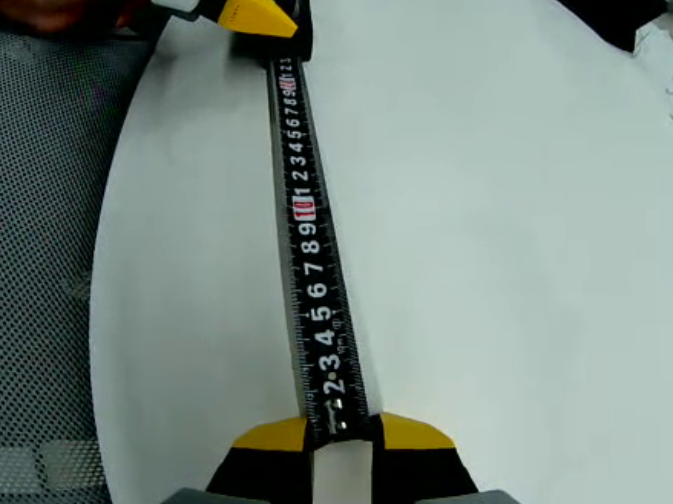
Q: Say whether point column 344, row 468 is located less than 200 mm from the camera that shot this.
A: Yes
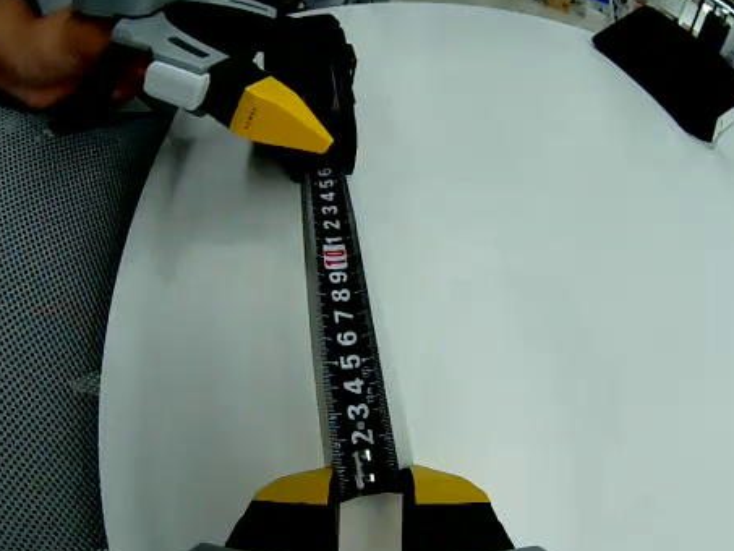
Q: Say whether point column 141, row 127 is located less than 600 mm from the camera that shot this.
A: Yes
